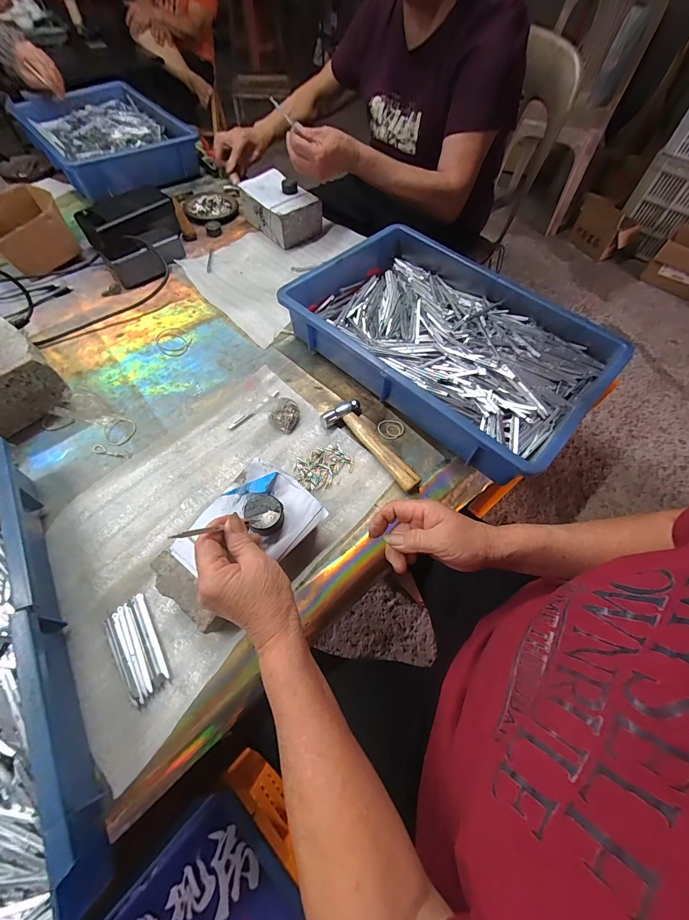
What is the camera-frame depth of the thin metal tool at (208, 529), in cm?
30.3
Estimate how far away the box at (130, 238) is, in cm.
63.6
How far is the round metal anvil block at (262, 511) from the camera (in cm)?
36.4
